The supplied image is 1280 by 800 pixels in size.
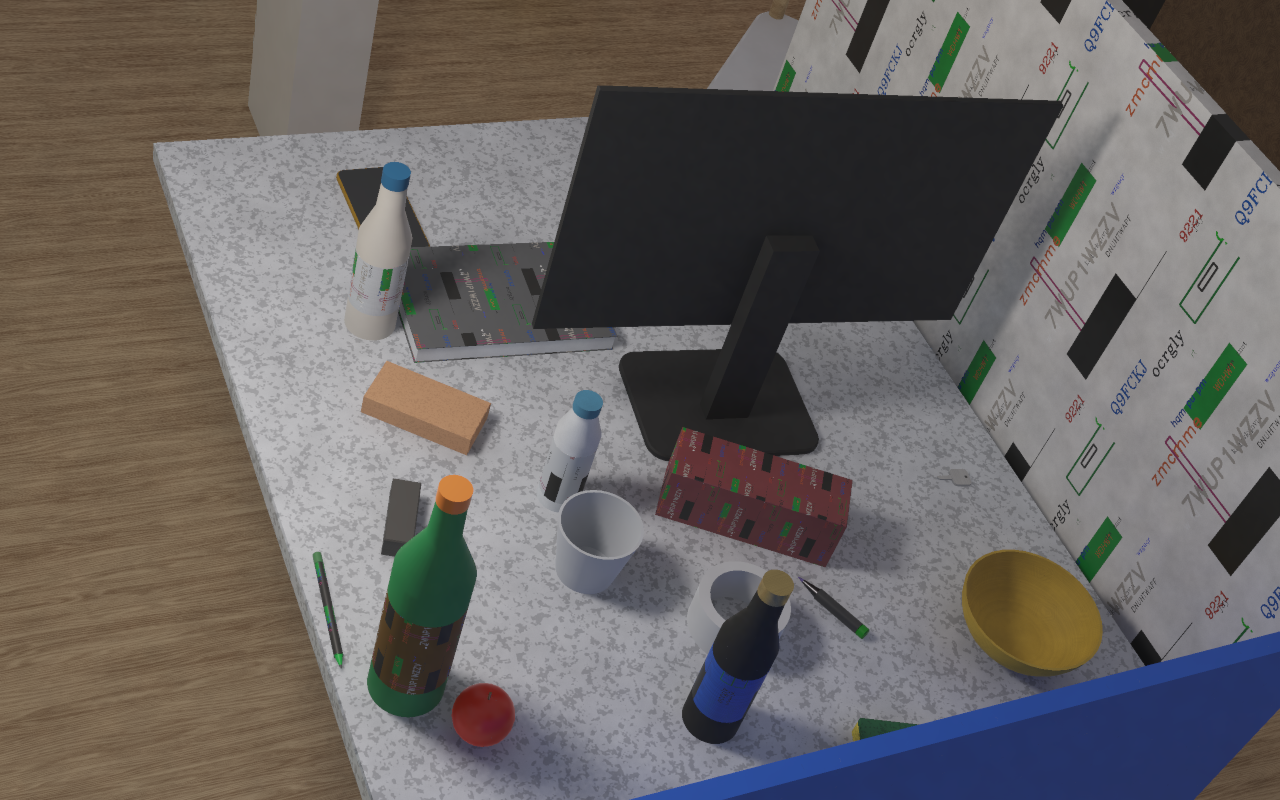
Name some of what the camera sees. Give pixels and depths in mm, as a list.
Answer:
- pen (328, 607): 1647 mm
- cup (596, 535): 1778 mm

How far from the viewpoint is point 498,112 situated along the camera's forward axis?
3402 millimetres

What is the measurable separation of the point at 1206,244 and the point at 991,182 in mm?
238

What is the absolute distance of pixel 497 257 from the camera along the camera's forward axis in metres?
2.04

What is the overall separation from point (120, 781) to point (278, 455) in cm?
69.4

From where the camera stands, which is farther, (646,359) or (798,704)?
(646,359)

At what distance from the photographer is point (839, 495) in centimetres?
183.3

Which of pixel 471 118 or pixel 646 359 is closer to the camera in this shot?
pixel 646 359

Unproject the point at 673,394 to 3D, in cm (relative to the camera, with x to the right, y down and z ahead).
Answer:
(4.0, -0.7, 197.1)

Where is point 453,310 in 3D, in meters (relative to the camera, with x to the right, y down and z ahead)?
(-0.220, -0.106, 1.958)

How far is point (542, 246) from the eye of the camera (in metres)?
2.08

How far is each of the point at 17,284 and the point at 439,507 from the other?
163.0 centimetres

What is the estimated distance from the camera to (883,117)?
1.70 meters

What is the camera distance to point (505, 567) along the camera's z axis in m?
1.75

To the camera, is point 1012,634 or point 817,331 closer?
point 1012,634

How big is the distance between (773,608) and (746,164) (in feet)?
1.53

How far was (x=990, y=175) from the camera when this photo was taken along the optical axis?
5.934ft

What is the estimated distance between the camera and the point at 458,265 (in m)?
2.01
